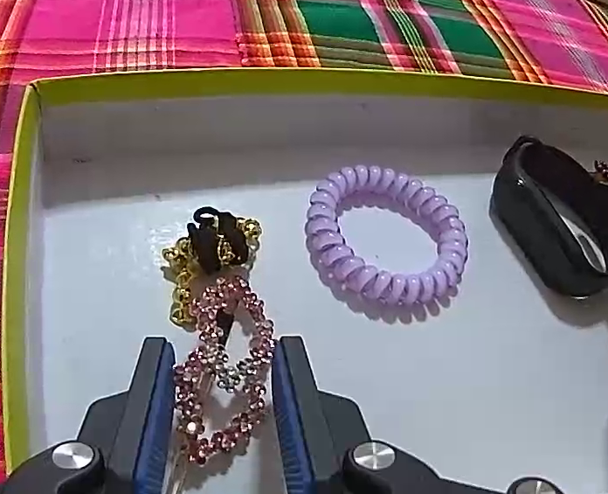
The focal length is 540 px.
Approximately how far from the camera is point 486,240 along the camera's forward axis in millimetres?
185

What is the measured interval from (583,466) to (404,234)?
99mm

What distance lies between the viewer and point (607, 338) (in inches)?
6.96

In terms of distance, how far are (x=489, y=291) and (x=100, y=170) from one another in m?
0.13

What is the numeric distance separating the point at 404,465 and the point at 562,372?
0.360 feet

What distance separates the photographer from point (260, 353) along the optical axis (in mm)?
135

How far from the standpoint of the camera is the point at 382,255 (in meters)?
0.17

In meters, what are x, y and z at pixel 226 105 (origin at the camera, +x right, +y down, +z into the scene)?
(-0.023, -0.044, 0.161)

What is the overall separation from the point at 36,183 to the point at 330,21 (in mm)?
166

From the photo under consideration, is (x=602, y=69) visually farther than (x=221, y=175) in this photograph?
Yes

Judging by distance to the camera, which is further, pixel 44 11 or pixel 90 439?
pixel 44 11

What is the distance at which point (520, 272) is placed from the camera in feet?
0.60

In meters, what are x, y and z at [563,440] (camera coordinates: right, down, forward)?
(0.084, 0.061, 0.150)

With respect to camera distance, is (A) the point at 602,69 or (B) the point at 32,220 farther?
(A) the point at 602,69

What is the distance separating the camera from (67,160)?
5.93 inches

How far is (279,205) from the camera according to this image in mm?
170

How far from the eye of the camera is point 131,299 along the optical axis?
14.0 cm
